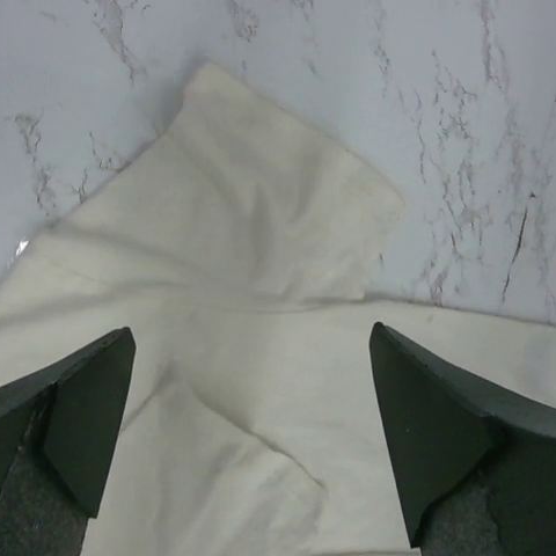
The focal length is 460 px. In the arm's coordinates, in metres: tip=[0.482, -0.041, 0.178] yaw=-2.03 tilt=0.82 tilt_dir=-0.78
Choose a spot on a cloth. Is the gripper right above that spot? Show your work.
Cloth: pixel (233, 246)
Where the gripper would land: (175, 282)
Gap right in the picture: about 0.040 m
Gap up in the picture: about 0.023 m
Picture right, in the arm's axes = (cos(yaw), sin(yaw)) = (cos(-2.03), sin(-2.03)) = (-0.443, -0.896)
Picture up, in the arm's axes = (-sin(yaw), cos(yaw)) = (0.896, -0.443)
Move = gap right * picture right + gap up * picture up = 0.040 * (-0.443, -0.896) + 0.023 * (0.896, -0.443) = (0.003, -0.046) m
Goal = tip + move = (0.482, -0.041) + (0.003, -0.046) = (0.485, -0.087) m
Distance to move = sqrt(0.003^2 + (-0.046)^2) = 0.046 m
Lined up (within 0.02 m)? 0.046 >= 0.02, so no
